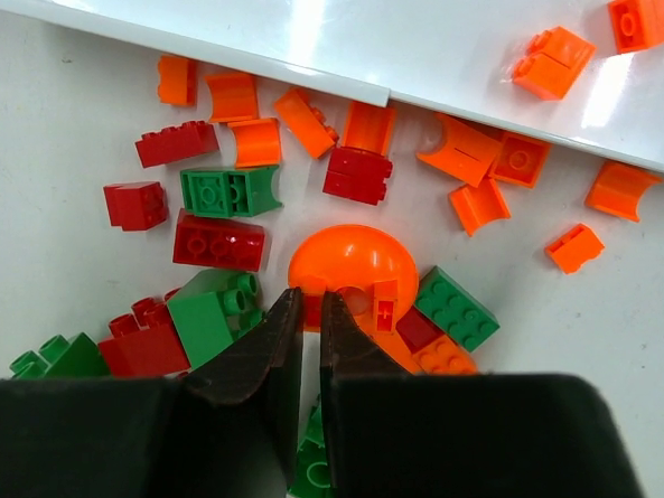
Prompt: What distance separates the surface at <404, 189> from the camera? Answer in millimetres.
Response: 160 millimetres

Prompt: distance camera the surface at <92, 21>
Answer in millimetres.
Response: 114 millimetres

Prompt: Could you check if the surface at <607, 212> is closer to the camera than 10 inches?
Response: yep

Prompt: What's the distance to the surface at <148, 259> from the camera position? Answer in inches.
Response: 7.1 inches

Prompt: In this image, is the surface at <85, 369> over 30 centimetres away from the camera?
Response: nope

